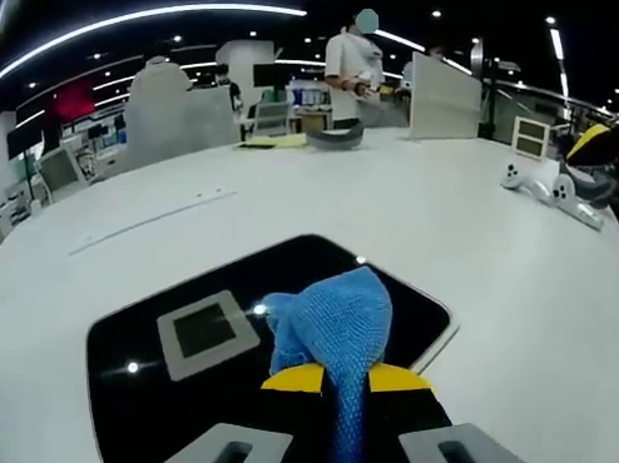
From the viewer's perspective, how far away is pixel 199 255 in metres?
0.243

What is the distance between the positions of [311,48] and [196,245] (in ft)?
21.557

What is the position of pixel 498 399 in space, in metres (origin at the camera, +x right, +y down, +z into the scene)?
(0.099, 0.090, 0.093)

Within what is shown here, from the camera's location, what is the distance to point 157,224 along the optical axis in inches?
12.66

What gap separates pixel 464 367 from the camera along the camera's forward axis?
0.387 ft

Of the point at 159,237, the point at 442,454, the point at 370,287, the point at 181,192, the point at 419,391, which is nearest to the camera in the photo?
the point at 442,454

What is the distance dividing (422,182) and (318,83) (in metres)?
6.114

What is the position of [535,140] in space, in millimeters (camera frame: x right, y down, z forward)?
(1017, -446, 836)

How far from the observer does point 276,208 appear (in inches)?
13.24

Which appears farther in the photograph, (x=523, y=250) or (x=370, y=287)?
(x=523, y=250)

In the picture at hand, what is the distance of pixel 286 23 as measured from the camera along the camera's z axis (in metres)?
4.283

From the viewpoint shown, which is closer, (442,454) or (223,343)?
(442,454)

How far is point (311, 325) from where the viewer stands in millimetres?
119

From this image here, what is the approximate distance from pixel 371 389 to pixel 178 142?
41.04 inches

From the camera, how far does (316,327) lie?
0.383 feet

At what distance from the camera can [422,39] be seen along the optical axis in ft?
14.042

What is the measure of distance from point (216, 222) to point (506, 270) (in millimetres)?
320

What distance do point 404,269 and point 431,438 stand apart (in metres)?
0.168

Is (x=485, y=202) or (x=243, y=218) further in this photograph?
(x=485, y=202)

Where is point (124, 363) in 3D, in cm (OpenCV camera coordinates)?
(-12.1, 8.0, 12.3)

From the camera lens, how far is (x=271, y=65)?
137.06 inches

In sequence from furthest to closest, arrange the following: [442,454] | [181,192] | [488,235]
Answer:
[181,192] → [488,235] → [442,454]

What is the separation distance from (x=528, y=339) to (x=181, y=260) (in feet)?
0.979
